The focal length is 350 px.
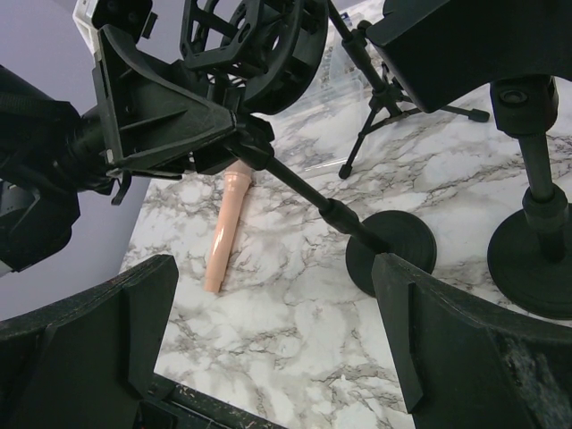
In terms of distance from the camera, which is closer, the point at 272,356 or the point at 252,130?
the point at 252,130

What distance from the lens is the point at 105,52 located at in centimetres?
24.0

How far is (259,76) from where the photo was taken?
0.20 m

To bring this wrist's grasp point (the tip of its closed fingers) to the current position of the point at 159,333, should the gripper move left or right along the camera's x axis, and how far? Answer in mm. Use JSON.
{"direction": "left", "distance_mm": 41}

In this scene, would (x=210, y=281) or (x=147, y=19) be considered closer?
(x=147, y=19)

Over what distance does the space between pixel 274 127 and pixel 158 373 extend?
1.592 ft

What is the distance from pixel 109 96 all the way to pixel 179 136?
5.8 cm

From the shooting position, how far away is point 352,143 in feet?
1.74

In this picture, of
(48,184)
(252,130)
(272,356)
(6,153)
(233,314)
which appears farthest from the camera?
(233,314)

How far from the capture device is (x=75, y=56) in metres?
0.82

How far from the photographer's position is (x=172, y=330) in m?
0.62

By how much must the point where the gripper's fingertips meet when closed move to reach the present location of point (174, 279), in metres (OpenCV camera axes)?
(-0.042, 0.007, -0.002)

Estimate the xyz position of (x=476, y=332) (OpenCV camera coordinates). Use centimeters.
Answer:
(3.8, 2.3, 7.0)

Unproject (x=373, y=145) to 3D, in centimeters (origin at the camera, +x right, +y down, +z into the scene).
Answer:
(12.2, -10.2, 50.5)

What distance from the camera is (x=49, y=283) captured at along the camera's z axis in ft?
2.44

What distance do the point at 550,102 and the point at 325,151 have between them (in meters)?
0.42

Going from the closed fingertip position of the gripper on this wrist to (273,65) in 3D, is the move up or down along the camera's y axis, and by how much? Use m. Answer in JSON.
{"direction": "up", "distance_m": 0.104}

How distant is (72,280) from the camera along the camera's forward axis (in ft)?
2.56

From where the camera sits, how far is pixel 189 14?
0.756 ft

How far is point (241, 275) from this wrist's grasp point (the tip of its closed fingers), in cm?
43.1

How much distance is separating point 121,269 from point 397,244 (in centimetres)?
66.5

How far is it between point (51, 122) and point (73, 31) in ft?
2.39

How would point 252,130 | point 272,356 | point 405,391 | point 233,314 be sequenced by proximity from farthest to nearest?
point 233,314, point 272,356, point 252,130, point 405,391

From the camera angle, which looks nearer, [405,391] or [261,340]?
[405,391]

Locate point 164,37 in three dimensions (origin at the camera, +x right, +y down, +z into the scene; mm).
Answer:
(-300, -432, 838)

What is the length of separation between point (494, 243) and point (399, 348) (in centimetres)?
29.2

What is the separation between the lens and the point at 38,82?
0.76 meters
